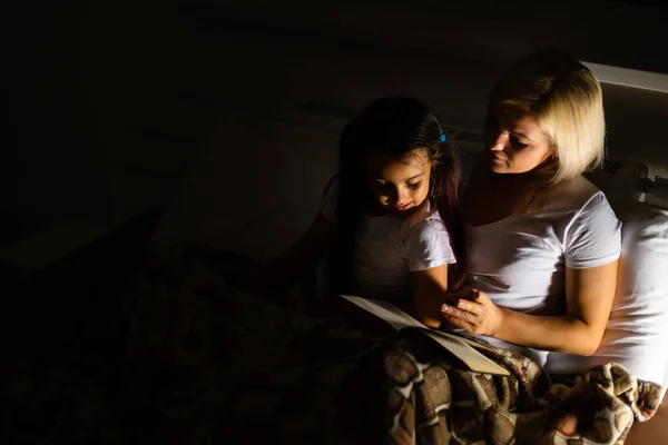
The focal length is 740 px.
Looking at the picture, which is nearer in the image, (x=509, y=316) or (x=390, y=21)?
(x=509, y=316)

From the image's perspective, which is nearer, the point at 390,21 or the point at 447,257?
the point at 447,257

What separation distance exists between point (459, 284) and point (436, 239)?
0.12m

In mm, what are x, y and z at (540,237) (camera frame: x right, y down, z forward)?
(347, 25, 1243)

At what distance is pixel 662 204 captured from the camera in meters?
1.45

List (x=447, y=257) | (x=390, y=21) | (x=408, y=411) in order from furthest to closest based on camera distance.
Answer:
1. (x=390, y=21)
2. (x=447, y=257)
3. (x=408, y=411)

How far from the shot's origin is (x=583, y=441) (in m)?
1.12

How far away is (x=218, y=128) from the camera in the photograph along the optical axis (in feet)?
5.86

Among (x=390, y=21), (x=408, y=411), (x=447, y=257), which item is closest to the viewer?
(x=408, y=411)

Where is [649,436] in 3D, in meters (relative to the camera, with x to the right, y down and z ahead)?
(0.53, 0.36, 1.24)

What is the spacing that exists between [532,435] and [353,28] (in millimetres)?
1102

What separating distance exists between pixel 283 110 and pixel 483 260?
0.77 metres

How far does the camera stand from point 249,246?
1642mm

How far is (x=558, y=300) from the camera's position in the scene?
1.30 m

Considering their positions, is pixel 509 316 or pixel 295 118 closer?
pixel 509 316

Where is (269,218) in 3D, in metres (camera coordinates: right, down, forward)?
(-0.15, -0.01, 1.69)

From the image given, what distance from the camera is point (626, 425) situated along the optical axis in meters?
1.14

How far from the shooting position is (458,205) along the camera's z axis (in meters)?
1.32

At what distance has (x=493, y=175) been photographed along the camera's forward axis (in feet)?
4.40

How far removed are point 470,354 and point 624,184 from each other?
0.50 metres

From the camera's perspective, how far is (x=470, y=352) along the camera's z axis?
1.13 meters

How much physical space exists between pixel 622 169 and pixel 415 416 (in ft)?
2.34

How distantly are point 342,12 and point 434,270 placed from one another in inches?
33.3
